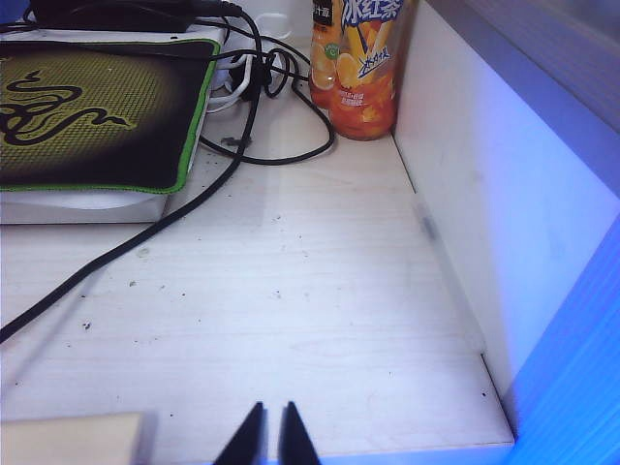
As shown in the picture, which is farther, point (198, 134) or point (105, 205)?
point (198, 134)

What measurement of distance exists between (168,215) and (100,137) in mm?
71

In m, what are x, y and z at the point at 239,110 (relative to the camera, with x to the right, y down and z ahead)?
(-0.082, -0.130, 0.477)

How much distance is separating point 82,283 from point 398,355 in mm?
202

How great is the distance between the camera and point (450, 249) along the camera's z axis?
0.308 metres

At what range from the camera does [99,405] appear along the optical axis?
0.223 m

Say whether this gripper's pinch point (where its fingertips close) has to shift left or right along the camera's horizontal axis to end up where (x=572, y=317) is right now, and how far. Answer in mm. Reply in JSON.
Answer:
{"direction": "right", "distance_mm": 114}

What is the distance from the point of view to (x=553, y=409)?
19.3 centimetres

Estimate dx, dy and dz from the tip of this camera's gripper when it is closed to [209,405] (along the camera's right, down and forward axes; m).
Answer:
(-0.045, 0.052, 0.130)

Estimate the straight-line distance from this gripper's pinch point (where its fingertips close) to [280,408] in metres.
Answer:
0.141

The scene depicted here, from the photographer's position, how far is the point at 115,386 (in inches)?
9.10

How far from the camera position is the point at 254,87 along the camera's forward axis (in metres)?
0.472

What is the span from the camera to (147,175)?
26.5 centimetres

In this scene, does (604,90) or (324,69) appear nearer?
(604,90)

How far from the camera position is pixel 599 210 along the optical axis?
0.168 metres

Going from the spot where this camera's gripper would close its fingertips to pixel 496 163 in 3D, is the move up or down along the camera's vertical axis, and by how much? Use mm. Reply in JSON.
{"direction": "up", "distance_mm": 75}

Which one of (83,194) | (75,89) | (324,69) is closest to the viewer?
(83,194)

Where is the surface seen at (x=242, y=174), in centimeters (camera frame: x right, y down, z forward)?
(-6.4, -4.9, 38.6)

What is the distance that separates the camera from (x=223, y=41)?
46.2 centimetres

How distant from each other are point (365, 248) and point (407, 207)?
0.207 feet

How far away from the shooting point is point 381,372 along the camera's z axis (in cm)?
24.5

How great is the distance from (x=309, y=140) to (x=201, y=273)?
19.7 cm

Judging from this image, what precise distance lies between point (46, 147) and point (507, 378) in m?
0.307

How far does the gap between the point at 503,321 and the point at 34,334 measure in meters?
0.262

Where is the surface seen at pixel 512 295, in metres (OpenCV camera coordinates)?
(0.101, 0.033, 0.227)

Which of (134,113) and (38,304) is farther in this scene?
(134,113)

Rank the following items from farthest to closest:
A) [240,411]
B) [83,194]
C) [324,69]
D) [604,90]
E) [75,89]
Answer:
[324,69]
[75,89]
[83,194]
[240,411]
[604,90]
